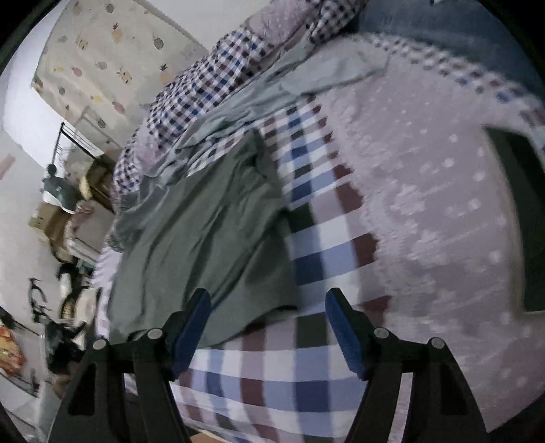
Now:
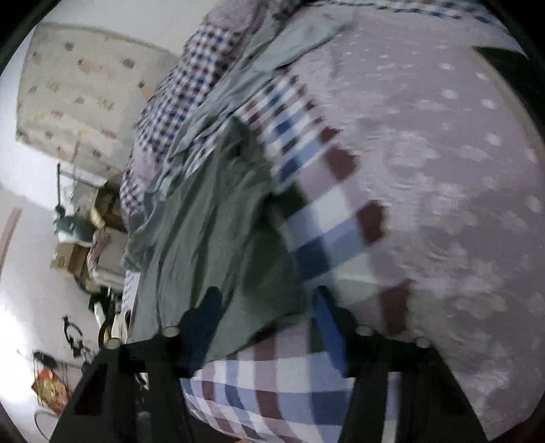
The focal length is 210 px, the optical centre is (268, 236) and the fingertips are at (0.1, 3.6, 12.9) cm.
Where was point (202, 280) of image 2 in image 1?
[199, 272]
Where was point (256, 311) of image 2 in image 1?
[257, 303]
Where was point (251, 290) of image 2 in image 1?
[254, 285]
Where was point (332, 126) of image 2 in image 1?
[346, 164]
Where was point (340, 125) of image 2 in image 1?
[352, 166]
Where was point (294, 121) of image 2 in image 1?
[310, 149]
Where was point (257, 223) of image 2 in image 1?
[268, 230]
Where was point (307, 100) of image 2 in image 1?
[325, 133]
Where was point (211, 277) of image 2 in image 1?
[212, 270]
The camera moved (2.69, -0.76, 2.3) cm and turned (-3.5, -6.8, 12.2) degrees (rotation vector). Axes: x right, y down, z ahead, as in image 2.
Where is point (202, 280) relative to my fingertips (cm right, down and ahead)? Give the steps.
In image 1: (199, 272)
Lens distortion: small
Without the rotation = (199, 272) rotated by (3.5, 6.8, -12.2) degrees = (233, 269)
Parallax in x = 233 - 202 = 31 px
Pixels from centre = 233 - 268 = -35 px
Depth = (focal length * move right - pixels from centre * move ahead) / parallax = (210 * 2.69 - (-35) * 2.3) / 31 = (564.9 - (-80.5)) / 31 = 645.4 / 31 = 20.8 cm
Right of the camera ≈ -7.0 cm
Down from the camera ≈ 4.6 cm
Offset = (right, down, depth) - fingertips = (-7.0, 4.6, 20.8) - (0.1, 3.6, 12.9) = (-7.1, 1.0, 7.9) cm
Between the fingers? no
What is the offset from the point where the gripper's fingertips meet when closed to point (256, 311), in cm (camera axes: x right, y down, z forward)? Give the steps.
In image 1: (257, 303)
Lens distortion: small
Without the rotation = (257, 303) rotated by (3.5, 6.8, -12.2) degrees = (295, 288)
Parallax in x = 295 - 256 = 39 px
Pixels from centre = 295 - 268 = 27 px
Depth = (focal length * move right - pixels from centre * move ahead) / parallax = (210 * 2.69 - 27 * 2.3) / 39 = (564.9 - 62.1) / 39 = 502.8 / 39 = 12.9 cm
Right of the camera ≈ -0.8 cm
Down from the camera ≈ 4.9 cm
Offset = (right, down, depth) - fingertips = (-0.8, 4.9, 12.9) - (0.1, 3.6, 12.9) = (-0.9, 1.3, 0.0) cm
Between the fingers? maybe
